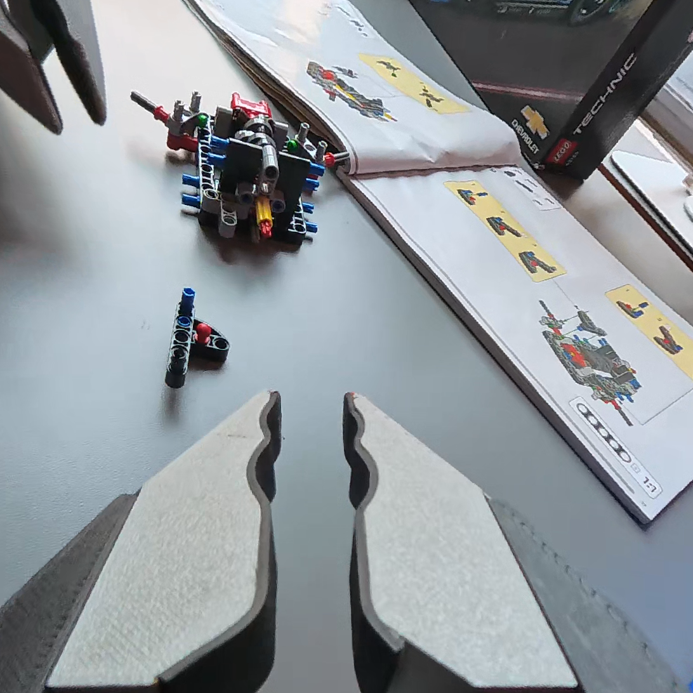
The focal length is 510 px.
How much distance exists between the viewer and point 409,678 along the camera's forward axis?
61 mm

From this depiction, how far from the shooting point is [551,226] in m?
0.420

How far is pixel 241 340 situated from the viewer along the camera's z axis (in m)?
0.229

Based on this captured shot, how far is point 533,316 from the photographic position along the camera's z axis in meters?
0.326

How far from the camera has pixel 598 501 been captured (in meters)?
0.247

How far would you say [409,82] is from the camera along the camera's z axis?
1.627ft

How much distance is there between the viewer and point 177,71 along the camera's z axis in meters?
0.366

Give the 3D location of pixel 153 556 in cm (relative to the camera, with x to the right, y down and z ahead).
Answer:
(-3.1, 3.5, 7.5)

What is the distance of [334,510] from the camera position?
18.7cm

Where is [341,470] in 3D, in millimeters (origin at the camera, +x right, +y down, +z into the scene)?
(-3, 53, 202)

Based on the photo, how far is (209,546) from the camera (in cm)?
7.8
